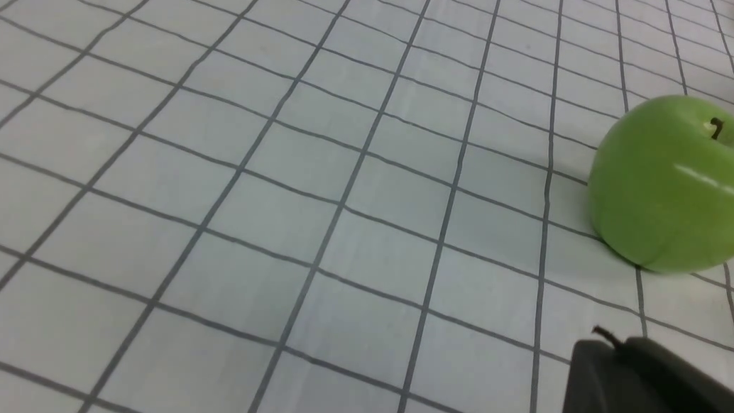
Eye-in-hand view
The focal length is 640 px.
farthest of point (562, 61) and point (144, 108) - point (562, 61)
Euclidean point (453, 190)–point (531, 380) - 10.4 cm
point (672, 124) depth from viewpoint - 28.1 cm
